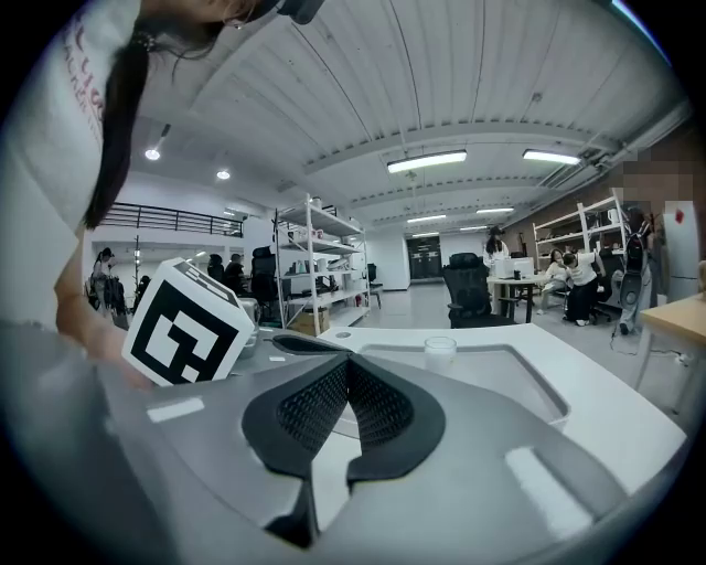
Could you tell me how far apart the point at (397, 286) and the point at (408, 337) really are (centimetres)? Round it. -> It's about 397 centimetres.
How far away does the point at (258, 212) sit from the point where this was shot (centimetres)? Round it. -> Approximately 558 centimetres.
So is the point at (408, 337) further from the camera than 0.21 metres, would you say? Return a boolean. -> True
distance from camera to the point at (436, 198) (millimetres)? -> Approximately 3196 millimetres.
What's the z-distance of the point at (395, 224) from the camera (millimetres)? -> Depth: 4111 millimetres.
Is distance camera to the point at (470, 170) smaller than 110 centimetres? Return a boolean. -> False
